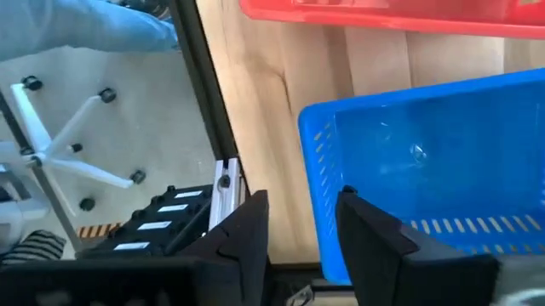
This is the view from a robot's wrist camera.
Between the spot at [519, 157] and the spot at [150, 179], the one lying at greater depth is the spot at [150, 179].
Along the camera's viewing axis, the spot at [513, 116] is seventeen centimetres out.
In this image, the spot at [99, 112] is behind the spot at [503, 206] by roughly one hundred three centimetres.
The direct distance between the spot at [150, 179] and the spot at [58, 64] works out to sixty-three centimetres.
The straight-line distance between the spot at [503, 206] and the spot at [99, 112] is one hundred forty-one centimetres.
